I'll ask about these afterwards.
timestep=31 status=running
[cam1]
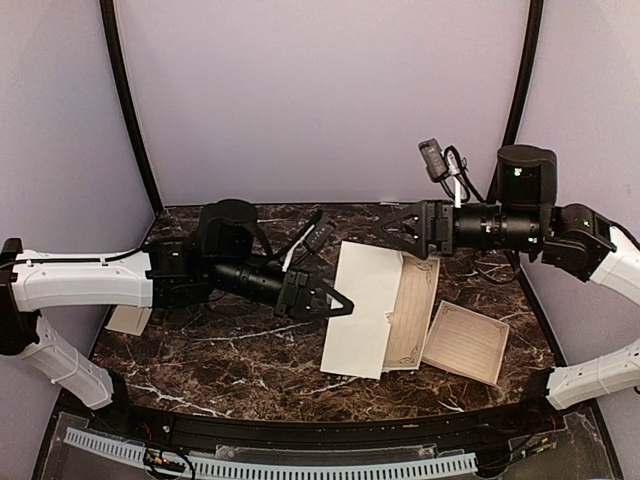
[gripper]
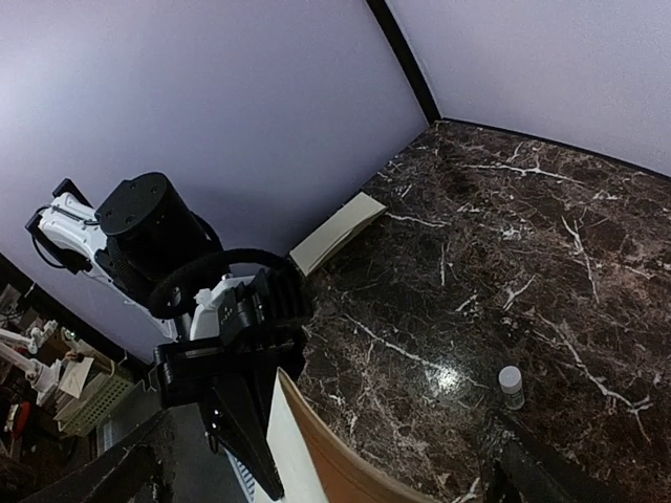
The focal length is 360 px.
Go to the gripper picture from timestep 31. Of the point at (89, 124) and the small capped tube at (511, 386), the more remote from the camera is the point at (89, 124).
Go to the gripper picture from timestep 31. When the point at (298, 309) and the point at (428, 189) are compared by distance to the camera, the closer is the point at (298, 309).
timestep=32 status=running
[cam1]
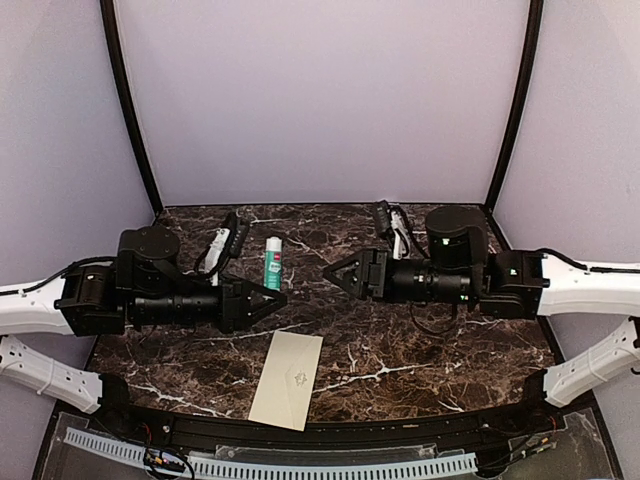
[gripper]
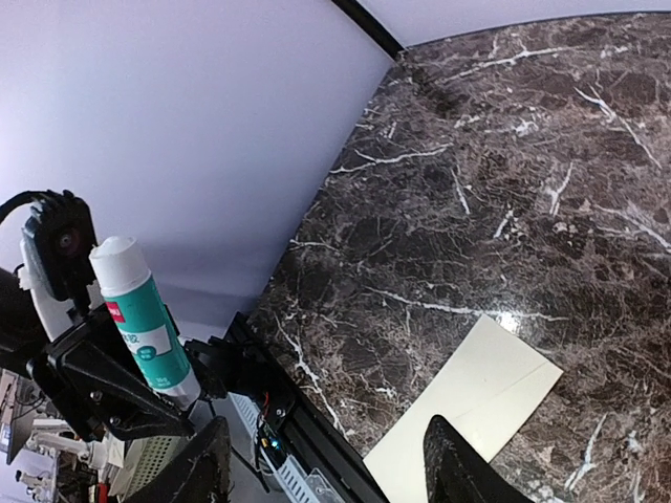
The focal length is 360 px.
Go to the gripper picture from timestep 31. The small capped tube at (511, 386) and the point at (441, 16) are 70 cm apart.
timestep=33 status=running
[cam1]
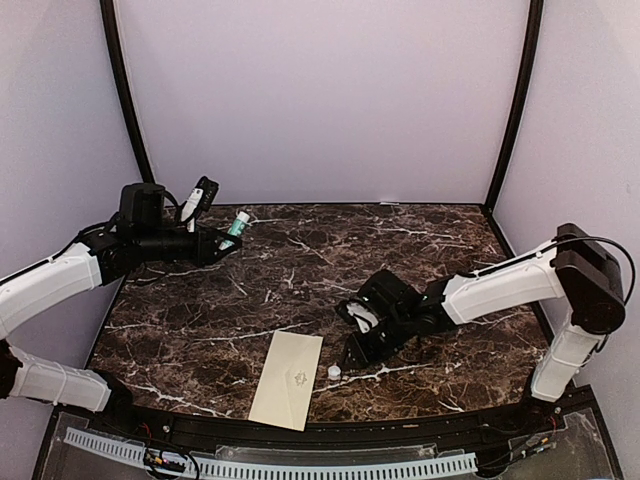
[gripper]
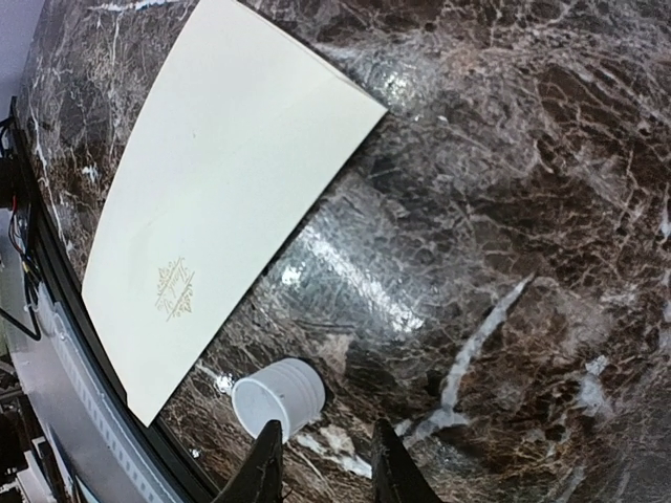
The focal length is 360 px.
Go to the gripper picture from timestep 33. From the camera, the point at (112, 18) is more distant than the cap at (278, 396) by 8 cm.
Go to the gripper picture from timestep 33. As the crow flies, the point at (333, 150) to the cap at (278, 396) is 7 cm.
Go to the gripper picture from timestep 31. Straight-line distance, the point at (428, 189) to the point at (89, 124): 69 cm.
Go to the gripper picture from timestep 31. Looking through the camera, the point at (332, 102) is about 78 cm away.
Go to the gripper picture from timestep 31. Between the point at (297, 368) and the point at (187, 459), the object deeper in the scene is the point at (187, 459).
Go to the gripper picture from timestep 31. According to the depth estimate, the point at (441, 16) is 62 cm from the camera.
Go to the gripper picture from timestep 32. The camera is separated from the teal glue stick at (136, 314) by 13 cm.
